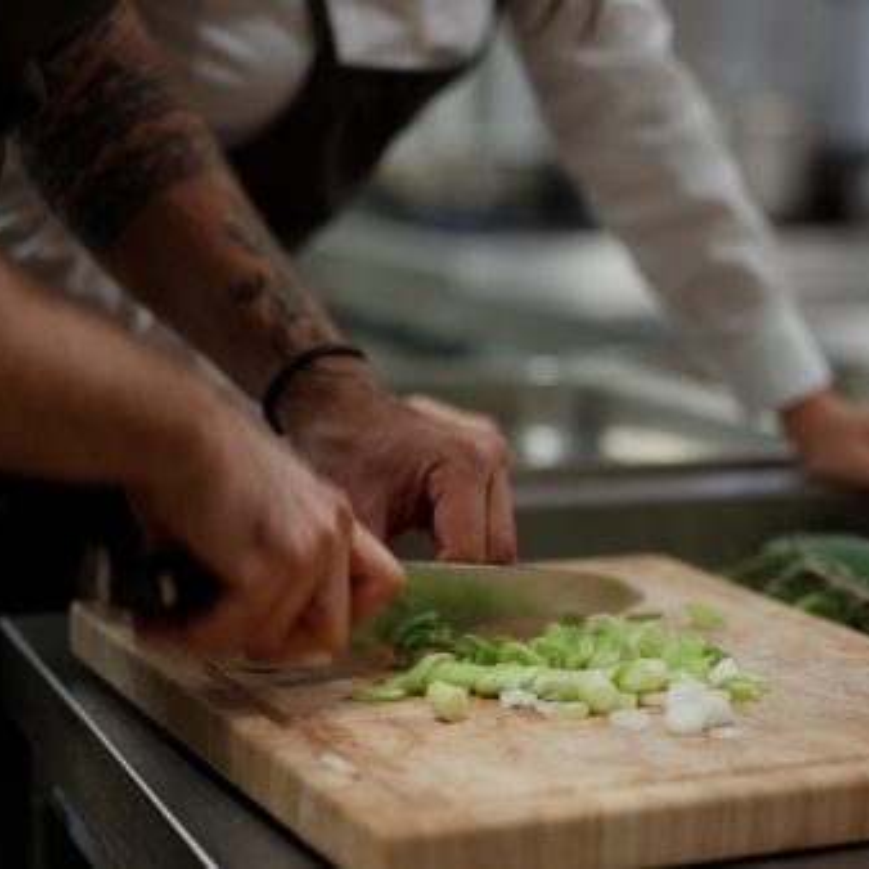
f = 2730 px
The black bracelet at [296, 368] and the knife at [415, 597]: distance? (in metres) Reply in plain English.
I'd say 0.18 m.
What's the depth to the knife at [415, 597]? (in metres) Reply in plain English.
It's about 1.43 m away.
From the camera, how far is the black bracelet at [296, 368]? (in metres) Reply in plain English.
Looks like 1.53 m.
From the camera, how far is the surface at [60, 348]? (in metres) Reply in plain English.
Looks like 1.12 m.
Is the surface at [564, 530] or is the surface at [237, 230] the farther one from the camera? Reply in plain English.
My answer is the surface at [564, 530].
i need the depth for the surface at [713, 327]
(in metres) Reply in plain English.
1.99 m.
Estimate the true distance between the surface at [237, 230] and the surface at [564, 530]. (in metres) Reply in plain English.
Somewhere around 0.36 m.
